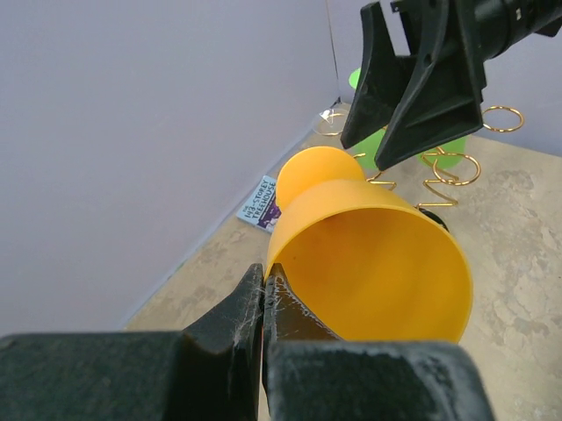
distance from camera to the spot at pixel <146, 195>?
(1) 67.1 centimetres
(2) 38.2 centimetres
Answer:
1
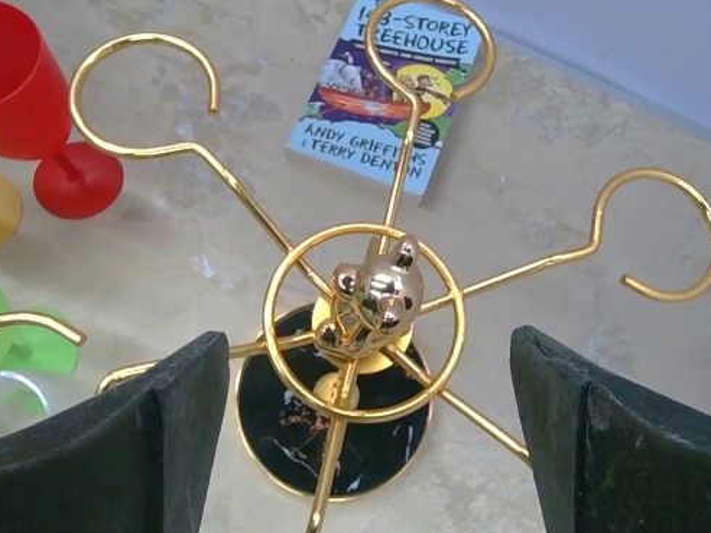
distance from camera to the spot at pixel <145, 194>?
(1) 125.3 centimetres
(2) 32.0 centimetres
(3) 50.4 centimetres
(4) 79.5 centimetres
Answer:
3
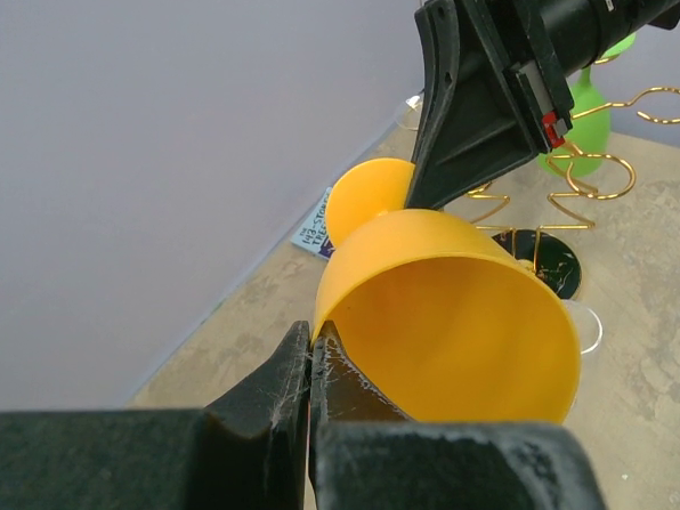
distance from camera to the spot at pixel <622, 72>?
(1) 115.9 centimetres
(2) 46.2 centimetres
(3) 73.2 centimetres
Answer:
3
